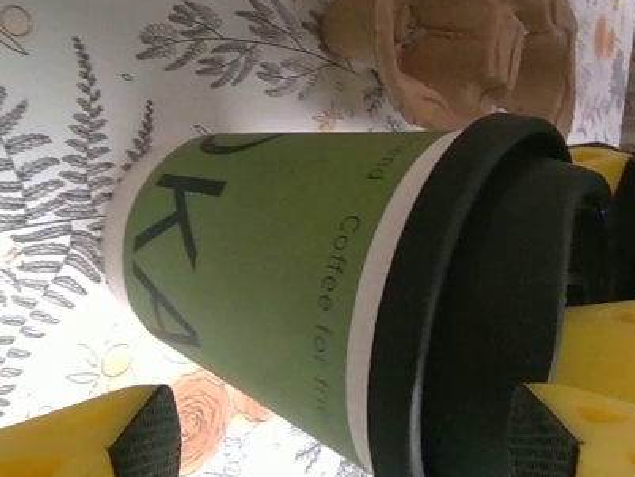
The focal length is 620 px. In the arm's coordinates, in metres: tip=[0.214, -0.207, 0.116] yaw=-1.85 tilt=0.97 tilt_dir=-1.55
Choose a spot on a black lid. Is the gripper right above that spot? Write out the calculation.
Black lid: at (507, 224)
Where the gripper would land: (4, 278)
Gap right in the image: about 0.035 m
Gap up in the image: about 0.024 m
Image right, in the arm's axes = (cos(yaw), sin(yaw)) = (cos(-1.85), sin(-1.85)) = (-0.276, -0.961)
Image up, in the arm's axes = (-sin(yaw), cos(yaw)) = (0.961, -0.276)
Move = gap right * image right + gap up * image up = 0.035 * (-0.276, -0.961) + 0.024 * (0.961, -0.276) = (0.013, -0.040) m
New position = tip + move = (0.214, -0.207) + (0.013, -0.040) = (0.227, -0.247) m
Distance to move = sqrt(0.013^2 + (-0.040)^2) = 0.042 m
Lined up (within 0.02 m)? 0.042 >= 0.02, so no
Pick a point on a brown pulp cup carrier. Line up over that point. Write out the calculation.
Brown pulp cup carrier: at (464, 41)
Where the gripper would land: (4, 278)
Gap right in the image: about 0.193 m
Gap up in the image: about 0.060 m
Image right, in the arm's axes = (cos(yaw), sin(yaw)) = (cos(-1.85), sin(-1.85)) = (-0.276, -0.961)
Image up, in the arm's axes = (-sin(yaw), cos(yaw)) = (0.961, -0.276)
Move = gap right * image right + gap up * image up = 0.193 * (-0.276, -0.961) + 0.060 * (0.961, -0.276) = (0.004, -0.202) m
New position = tip + move = (0.214, -0.207) + (0.004, -0.202) = (0.218, -0.409) m
Distance to move = sqrt(0.004^2 + (-0.202)^2) = 0.202 m
Already lined up (within 0.02 m)? 0.202 >= 0.02, so no
